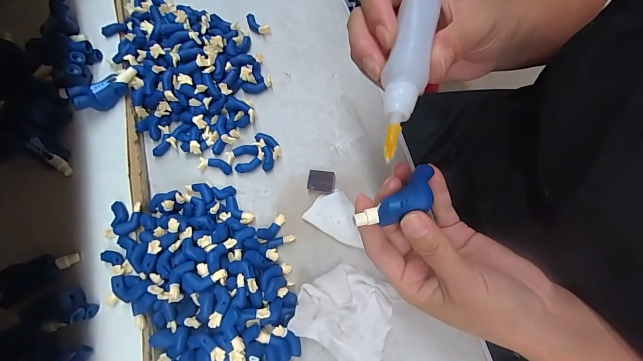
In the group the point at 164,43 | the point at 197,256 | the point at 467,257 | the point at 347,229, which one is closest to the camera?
the point at 467,257

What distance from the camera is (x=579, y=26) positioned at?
0.788 feet

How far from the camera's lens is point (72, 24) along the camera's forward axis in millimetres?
310

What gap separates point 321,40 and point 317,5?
46mm

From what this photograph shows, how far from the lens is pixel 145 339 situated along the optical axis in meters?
0.230

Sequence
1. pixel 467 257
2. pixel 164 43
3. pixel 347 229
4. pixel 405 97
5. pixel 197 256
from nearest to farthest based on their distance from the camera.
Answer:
pixel 405 97 < pixel 467 257 < pixel 197 256 < pixel 347 229 < pixel 164 43

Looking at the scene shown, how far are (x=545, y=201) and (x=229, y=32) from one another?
32.1 cm

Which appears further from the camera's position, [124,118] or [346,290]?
[124,118]

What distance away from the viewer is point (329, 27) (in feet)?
1.075

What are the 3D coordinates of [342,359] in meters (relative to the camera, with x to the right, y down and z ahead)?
(0.015, 0.128, 0.228)

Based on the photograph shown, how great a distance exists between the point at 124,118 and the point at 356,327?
10.32 inches

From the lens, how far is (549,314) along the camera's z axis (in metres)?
0.181

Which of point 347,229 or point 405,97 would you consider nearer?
point 405,97

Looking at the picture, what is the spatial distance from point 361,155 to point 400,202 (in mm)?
107

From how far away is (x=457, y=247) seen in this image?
21.7 cm

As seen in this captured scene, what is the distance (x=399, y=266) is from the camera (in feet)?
0.659

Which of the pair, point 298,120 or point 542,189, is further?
point 298,120

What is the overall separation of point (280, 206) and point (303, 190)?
24 mm

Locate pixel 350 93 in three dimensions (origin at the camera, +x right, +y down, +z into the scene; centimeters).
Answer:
(2.7, -8.2, 30.0)

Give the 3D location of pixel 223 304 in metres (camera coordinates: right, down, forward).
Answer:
(-0.067, 0.085, 0.221)

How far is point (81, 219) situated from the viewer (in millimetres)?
260

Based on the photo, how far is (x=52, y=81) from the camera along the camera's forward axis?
0.292 m

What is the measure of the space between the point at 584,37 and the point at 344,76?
0.179 m
